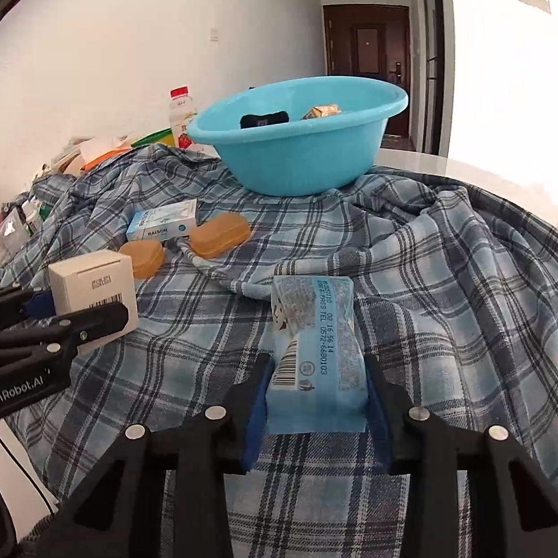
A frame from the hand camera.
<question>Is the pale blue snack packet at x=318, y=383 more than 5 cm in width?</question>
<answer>No</answer>
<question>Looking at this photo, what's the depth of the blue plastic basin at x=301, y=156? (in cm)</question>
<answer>27.4 cm</answer>
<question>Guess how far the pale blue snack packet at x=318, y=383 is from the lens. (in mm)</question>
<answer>99 mm</answer>
